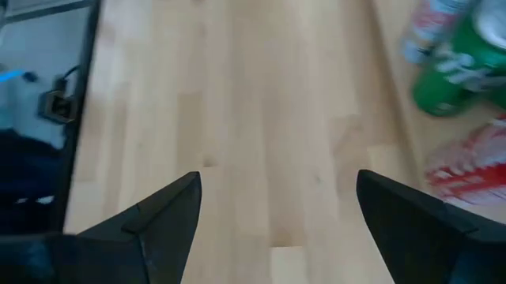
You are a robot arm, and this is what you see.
Lining the jaws up with the green can at <464, 71> requires a translation of seven inches to the right and one inch up.
With the gripper as reference, the red Coca-Cola can at <466, 165> sits to the right.
For the fingertips to be even with the red Coca-Cola can at <466, 165>, the arm must advance four inches.
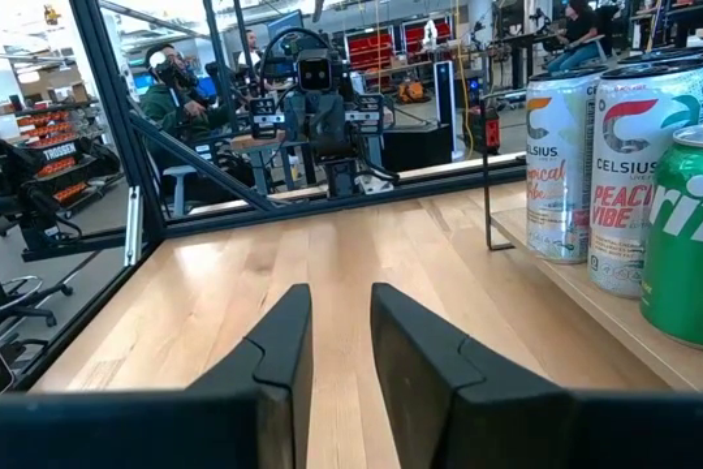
With the gripper as reference, the green can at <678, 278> sits to the right.
For the fingertips to be even with the green can, the arm must advance five inches.
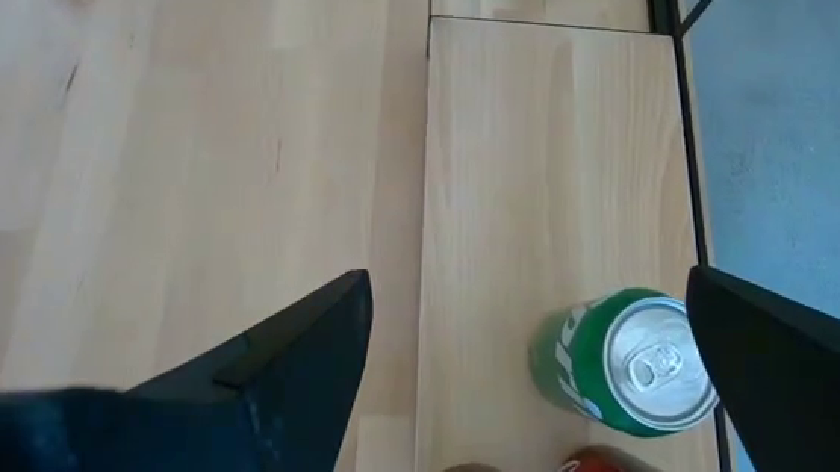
With the gripper as reference, the canned beverage at <615, 357> sits to the right.
For the fingertips to be even with the canned beverage at <615, 357>, the arm must advance three inches.
